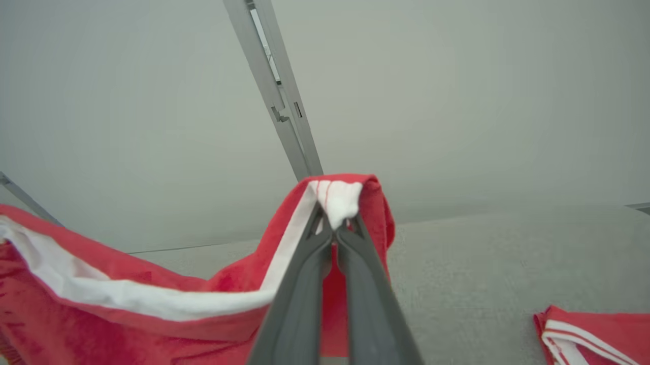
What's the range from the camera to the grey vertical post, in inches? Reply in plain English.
Roughly 21.1 inches from the viewpoint.
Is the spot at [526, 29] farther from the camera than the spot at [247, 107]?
no
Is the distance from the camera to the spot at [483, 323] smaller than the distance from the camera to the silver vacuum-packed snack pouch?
I don't see a silver vacuum-packed snack pouch.
